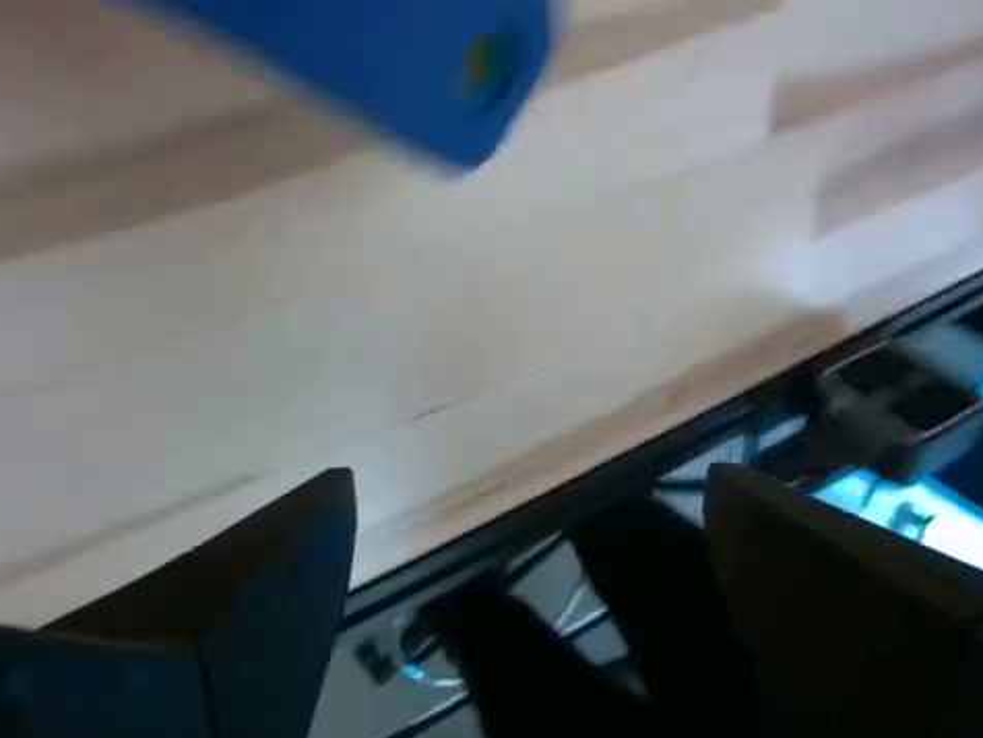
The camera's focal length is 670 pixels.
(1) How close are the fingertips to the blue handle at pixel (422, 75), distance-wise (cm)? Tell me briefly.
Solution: About 6.5 centimetres.
